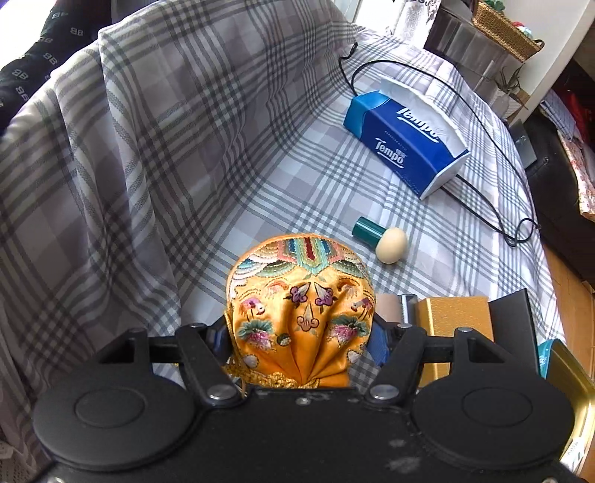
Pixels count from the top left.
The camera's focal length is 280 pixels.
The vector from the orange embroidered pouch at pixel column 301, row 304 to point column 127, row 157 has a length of 5.5 inches.
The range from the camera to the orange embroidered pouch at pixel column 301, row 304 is 4.5 inches.
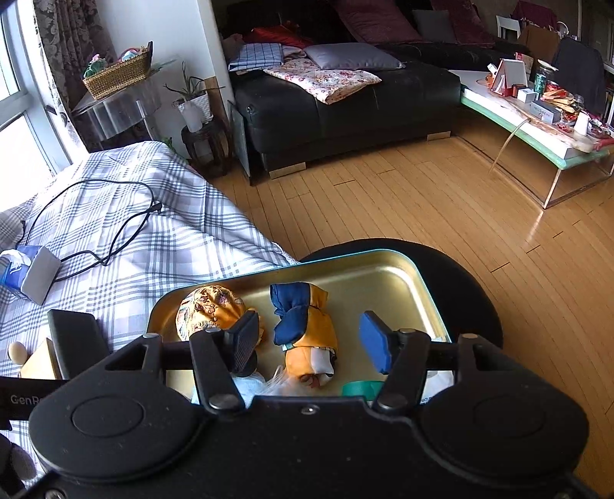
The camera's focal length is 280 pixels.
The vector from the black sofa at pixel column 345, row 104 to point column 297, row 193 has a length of 15.6 inches.
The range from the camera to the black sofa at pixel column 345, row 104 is 38.8 inches.
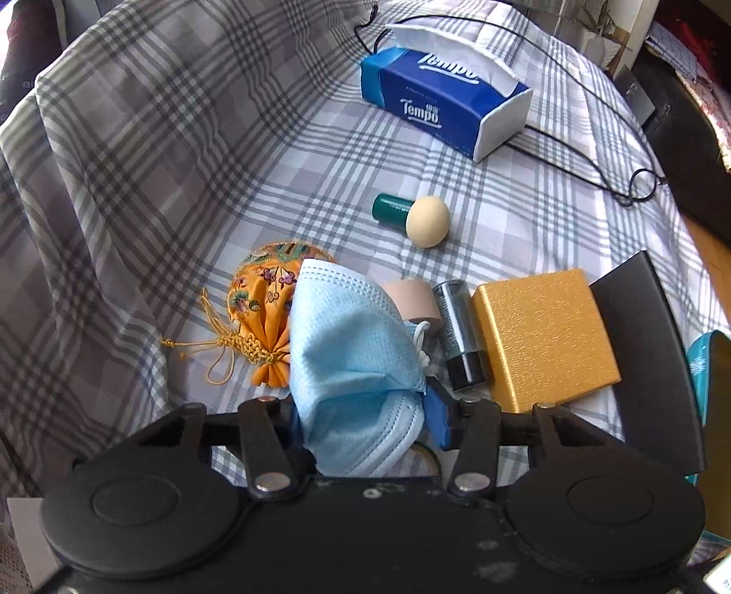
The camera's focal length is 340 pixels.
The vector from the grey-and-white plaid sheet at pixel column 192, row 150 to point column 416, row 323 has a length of 8.4 inches.
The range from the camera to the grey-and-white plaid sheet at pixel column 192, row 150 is 8.7 inches.
